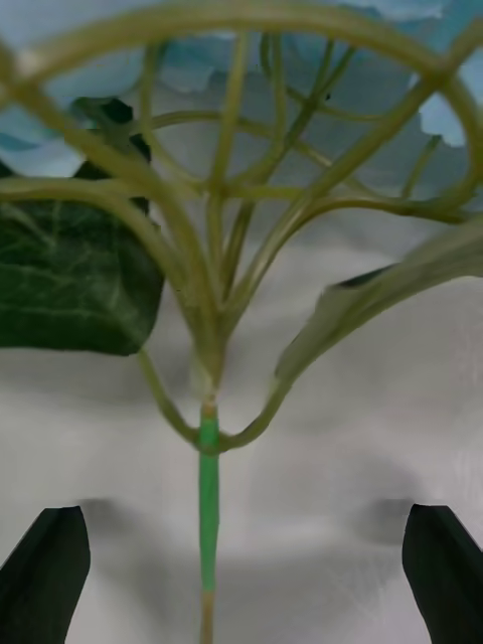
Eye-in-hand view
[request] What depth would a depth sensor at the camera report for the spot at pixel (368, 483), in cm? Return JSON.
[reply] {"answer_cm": 10.1}
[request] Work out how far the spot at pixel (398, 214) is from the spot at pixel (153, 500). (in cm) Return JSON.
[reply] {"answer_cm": 9.4}
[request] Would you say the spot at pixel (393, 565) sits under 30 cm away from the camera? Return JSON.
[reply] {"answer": true}
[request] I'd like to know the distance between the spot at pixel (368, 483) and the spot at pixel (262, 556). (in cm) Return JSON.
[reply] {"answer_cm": 3.5}
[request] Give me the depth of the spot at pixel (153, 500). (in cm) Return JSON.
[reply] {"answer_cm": 10.5}
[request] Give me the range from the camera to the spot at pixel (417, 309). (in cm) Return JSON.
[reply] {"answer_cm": 9.2}
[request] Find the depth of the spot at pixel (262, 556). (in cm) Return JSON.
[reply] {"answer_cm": 10.6}
